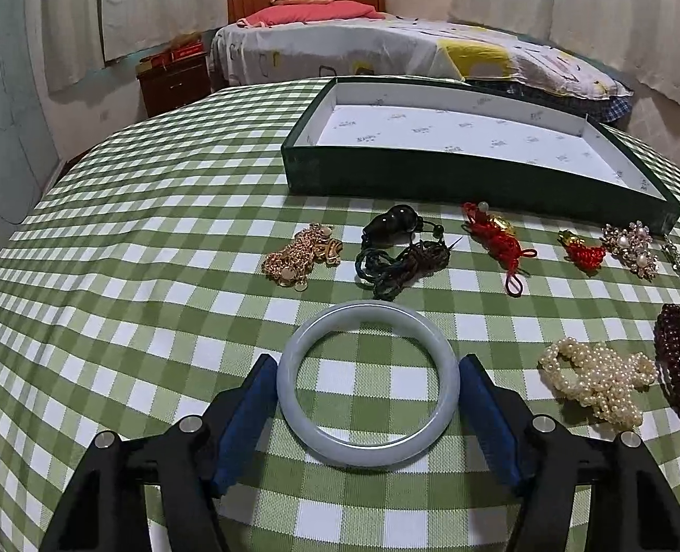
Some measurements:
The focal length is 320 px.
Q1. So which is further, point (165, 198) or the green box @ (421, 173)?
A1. point (165, 198)

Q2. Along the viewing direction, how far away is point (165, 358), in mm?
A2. 131 millimetres

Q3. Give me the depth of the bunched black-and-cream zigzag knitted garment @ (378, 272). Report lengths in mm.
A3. no bunched black-and-cream zigzag knitted garment in this image

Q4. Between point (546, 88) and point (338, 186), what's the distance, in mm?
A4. 874 millimetres

